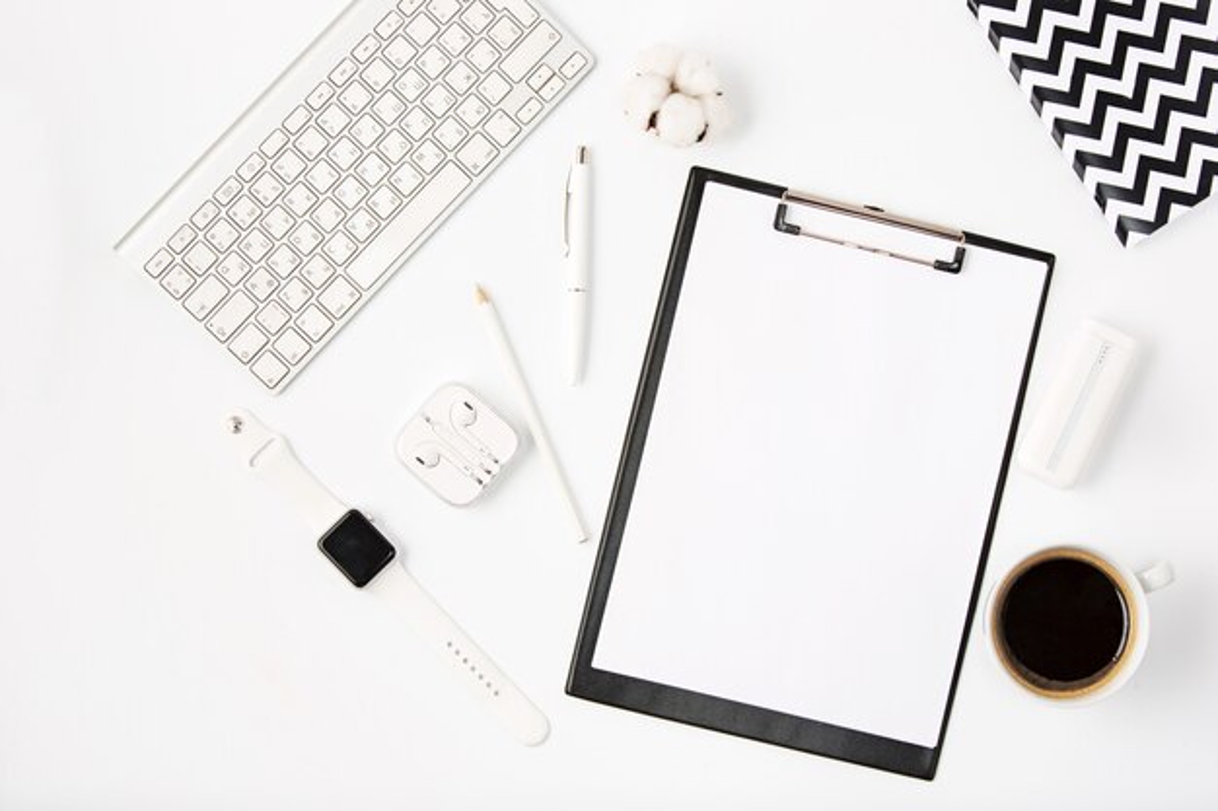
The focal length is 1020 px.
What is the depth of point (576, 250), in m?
0.707
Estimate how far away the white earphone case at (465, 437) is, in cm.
70.5
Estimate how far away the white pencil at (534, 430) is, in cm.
71.1
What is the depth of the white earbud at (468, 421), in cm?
70.3
